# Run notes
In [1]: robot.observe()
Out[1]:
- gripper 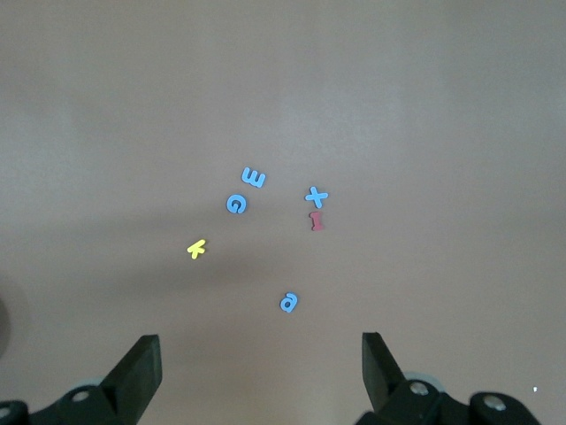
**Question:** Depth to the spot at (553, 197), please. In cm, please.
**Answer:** 60 centimetres

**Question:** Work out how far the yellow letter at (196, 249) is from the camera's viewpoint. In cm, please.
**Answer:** 58 centimetres

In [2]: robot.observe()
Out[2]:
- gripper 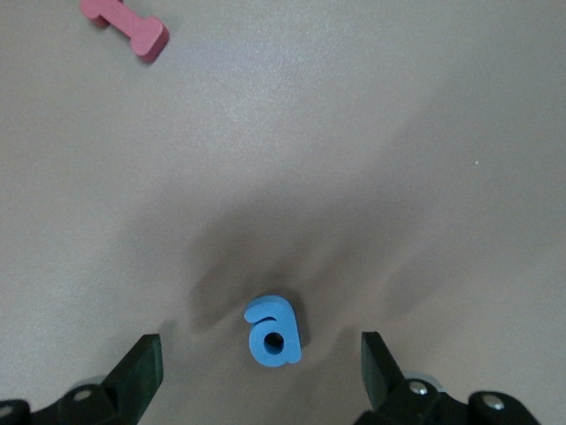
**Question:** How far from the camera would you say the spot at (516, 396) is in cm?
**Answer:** 18 centimetres

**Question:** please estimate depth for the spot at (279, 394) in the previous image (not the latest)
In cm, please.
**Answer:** 63 centimetres

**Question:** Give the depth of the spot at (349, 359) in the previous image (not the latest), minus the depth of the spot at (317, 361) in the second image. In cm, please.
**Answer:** 45 centimetres

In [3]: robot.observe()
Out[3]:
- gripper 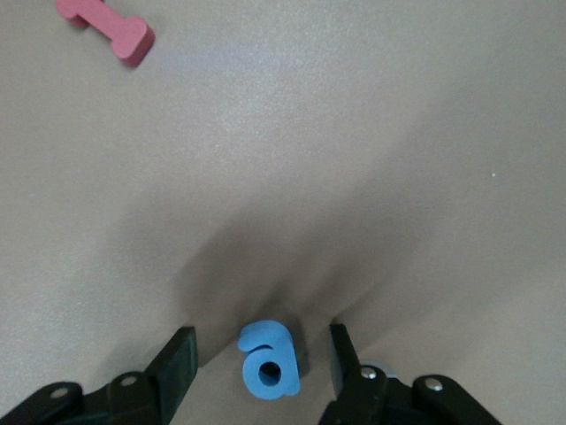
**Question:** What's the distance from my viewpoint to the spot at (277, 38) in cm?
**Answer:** 13 centimetres

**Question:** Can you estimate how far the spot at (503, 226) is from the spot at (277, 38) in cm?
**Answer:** 13 centimetres

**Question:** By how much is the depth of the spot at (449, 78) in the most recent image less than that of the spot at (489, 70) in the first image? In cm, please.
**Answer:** 42 centimetres

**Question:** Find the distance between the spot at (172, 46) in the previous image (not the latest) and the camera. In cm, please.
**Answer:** 15 centimetres

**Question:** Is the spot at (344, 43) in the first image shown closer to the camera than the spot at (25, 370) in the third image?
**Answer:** no

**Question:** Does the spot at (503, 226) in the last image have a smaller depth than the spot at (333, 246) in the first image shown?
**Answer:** yes

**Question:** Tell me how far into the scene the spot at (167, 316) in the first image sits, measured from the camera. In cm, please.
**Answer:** 60 centimetres

